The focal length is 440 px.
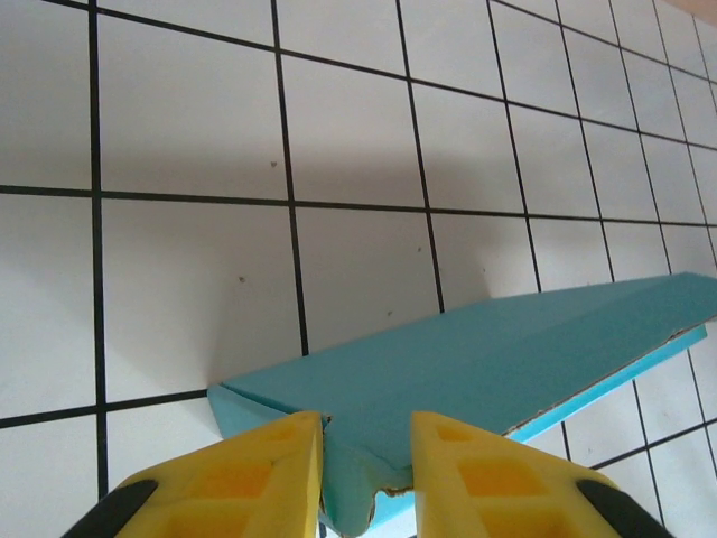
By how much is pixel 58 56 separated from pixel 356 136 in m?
0.166

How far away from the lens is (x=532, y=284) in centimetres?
34.4

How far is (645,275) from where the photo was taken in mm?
422

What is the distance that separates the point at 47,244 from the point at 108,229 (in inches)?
1.01

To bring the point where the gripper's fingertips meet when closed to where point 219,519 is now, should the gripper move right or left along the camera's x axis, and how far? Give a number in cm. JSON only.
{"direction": "left", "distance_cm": 1.9}

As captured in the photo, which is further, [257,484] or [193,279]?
[193,279]

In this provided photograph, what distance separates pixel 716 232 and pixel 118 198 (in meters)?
0.608

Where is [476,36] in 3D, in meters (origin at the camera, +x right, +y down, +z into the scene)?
(0.101, -0.197, 0.369)

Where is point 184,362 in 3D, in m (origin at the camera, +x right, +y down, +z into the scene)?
(-0.084, 0.045, 0.217)

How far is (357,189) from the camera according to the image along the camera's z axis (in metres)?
0.284

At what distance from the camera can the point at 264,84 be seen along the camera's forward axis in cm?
26.6

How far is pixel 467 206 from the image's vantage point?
32.7 centimetres

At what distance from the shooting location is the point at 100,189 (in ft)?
0.699

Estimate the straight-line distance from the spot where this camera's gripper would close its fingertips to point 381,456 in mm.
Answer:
7

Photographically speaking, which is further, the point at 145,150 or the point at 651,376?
the point at 651,376

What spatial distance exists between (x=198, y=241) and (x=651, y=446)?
15.81 inches

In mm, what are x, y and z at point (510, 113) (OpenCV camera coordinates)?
(129, -132, 370)

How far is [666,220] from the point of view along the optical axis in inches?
18.07

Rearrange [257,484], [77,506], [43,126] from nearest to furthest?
1. [257,484]
2. [77,506]
3. [43,126]

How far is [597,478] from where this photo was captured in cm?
6.4

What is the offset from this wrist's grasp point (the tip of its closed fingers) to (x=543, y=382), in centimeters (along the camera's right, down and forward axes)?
(5.5, -0.1, 3.9)

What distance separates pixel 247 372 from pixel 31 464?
0.313 feet

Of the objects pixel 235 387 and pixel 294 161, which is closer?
pixel 235 387

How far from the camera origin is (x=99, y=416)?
0.196 m

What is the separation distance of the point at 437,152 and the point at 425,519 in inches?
11.24

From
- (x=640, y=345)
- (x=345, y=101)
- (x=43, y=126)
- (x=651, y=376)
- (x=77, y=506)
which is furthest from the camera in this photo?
(x=651, y=376)

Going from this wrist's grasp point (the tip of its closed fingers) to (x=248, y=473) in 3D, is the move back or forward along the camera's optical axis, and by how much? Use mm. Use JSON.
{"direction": "back", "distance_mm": 23}
